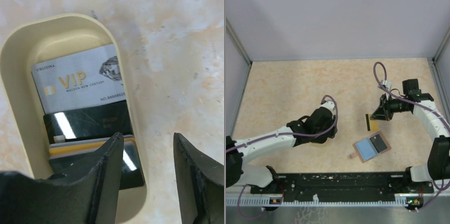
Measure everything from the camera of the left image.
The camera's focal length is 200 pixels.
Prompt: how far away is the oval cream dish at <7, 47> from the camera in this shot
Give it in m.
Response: 0.183 m

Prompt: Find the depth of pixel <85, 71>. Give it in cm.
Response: 20.3 cm

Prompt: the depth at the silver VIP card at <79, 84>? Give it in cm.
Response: 20.6 cm

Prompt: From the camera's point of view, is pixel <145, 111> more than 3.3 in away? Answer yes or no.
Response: yes

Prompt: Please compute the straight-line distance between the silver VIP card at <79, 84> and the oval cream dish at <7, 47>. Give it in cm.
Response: 6.4 cm

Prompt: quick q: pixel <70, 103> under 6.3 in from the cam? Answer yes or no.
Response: no

